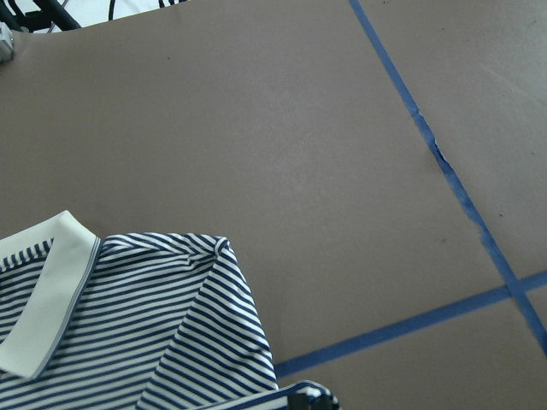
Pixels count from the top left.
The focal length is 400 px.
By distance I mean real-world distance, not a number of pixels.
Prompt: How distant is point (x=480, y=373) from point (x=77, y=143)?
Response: about 39.3 centimetres

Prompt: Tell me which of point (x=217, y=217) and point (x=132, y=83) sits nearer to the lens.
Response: point (x=217, y=217)

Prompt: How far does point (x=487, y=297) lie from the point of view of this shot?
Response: about 30.4 centimetres

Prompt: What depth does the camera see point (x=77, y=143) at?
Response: about 37.7 centimetres

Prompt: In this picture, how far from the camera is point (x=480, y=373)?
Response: about 28.2 centimetres

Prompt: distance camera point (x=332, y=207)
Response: about 34.0 centimetres

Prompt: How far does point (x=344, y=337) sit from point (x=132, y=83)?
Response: about 31.9 centimetres

